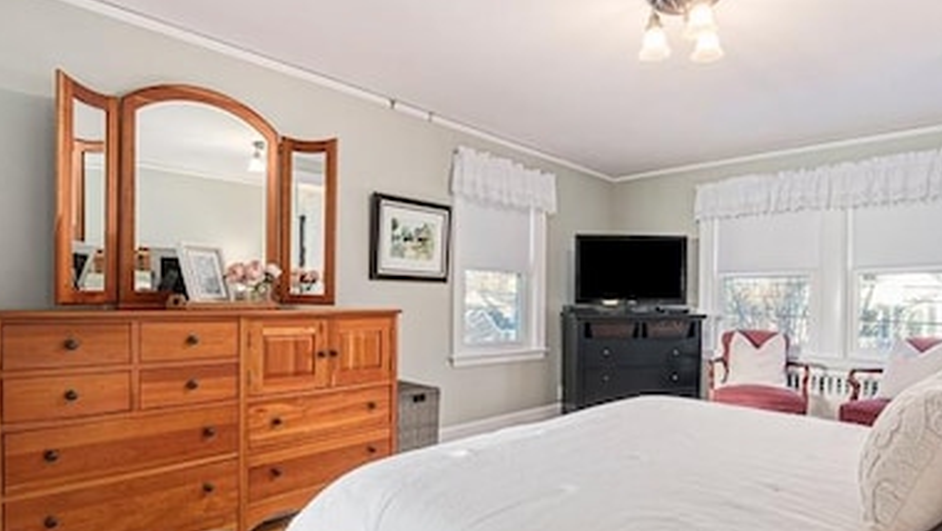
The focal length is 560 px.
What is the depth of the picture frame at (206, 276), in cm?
268.4
